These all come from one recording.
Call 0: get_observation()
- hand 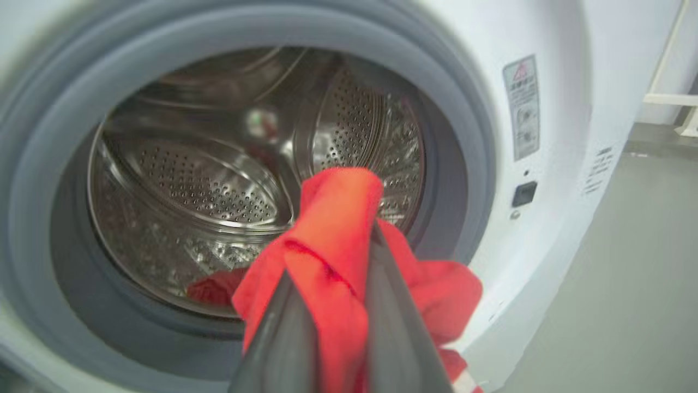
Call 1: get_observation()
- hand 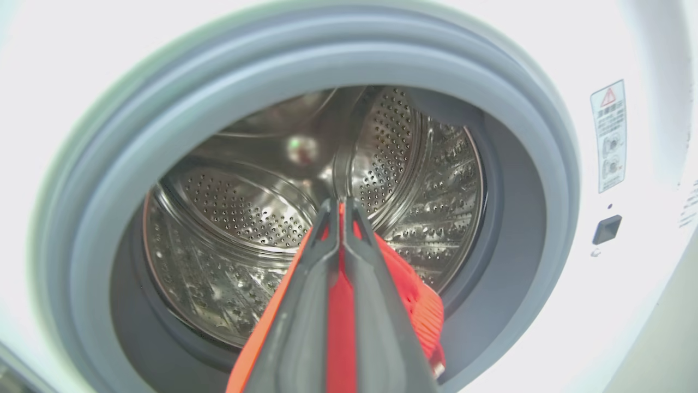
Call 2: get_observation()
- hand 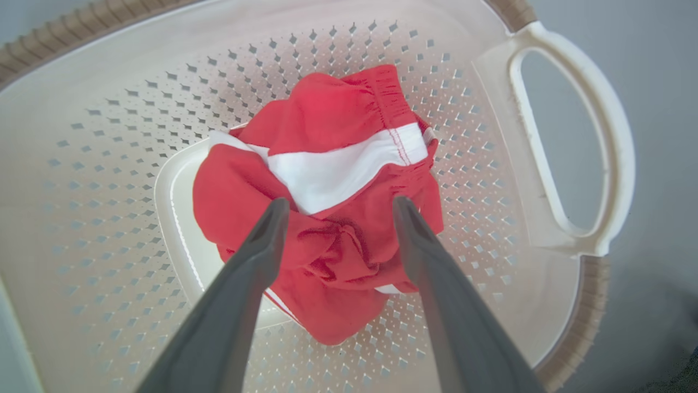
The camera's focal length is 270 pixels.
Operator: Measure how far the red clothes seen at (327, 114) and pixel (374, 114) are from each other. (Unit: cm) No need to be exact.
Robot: About 3 centimeters apart.
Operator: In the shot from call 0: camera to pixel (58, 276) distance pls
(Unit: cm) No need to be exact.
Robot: Roughly 15 centimeters from the viewpoint.
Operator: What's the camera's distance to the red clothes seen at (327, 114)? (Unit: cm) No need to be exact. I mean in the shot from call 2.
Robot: That's 15 centimeters.
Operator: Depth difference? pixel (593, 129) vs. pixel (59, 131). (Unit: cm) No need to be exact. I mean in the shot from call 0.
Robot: Pixel (593, 129) sits 9 centimeters further back.
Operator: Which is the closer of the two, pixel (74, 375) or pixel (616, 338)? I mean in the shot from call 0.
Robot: I'd say pixel (74, 375).
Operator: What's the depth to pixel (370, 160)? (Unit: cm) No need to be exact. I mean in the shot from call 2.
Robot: It's 15 centimeters away.
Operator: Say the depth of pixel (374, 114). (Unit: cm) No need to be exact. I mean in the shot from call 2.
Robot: Pixel (374, 114) sits about 15 centimeters away.
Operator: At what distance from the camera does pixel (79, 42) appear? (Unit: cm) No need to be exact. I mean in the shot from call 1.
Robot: Maybe 9 centimeters.
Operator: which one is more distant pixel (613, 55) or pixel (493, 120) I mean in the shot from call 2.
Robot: I think pixel (613, 55).
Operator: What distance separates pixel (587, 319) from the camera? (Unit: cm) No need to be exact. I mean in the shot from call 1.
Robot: That's 24 centimeters.
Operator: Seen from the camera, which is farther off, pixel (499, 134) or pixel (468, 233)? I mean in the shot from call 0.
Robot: Pixel (468, 233) is the farther one.
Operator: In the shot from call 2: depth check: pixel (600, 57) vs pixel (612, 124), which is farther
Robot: Looks like pixel (600, 57).
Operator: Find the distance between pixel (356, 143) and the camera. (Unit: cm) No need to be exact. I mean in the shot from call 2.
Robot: It's roughly 15 centimeters from the lens.
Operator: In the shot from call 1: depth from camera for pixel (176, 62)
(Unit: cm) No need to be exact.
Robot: Close to 10 centimeters.
